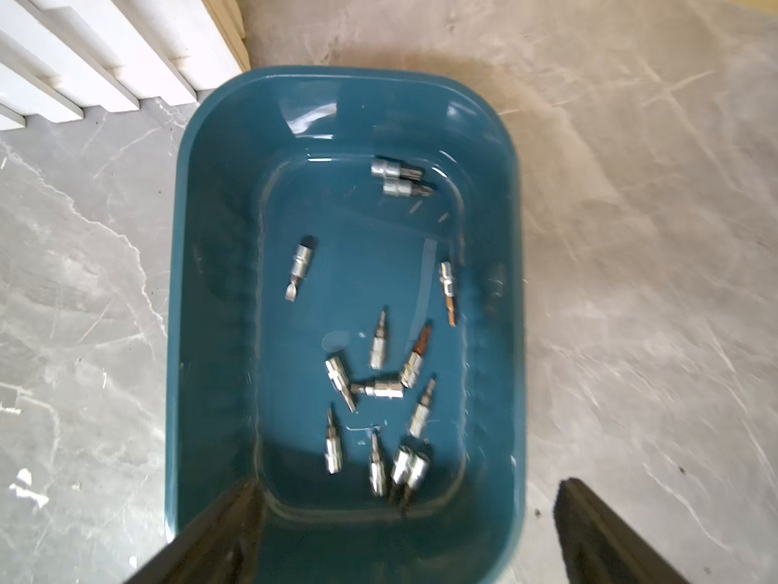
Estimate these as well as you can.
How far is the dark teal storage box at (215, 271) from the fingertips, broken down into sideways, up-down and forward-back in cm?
10.7cm to the left, 1.8cm up, 11.2cm forward

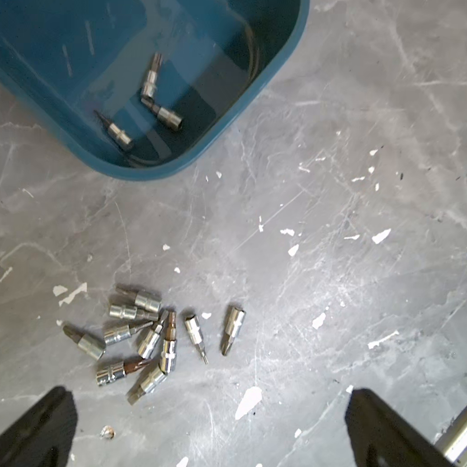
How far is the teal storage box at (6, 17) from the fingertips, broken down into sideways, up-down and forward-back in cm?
14.4cm to the left, 12.0cm up, 19.7cm forward

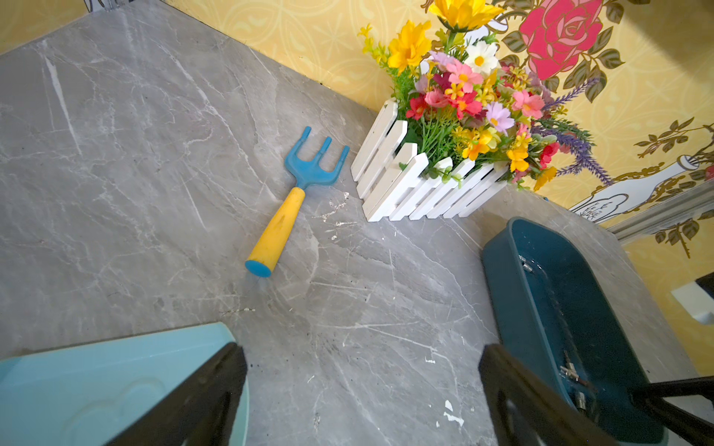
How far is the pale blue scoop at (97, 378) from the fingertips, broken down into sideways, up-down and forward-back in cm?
17.0cm to the left, 7.3cm down, 3.7cm forward

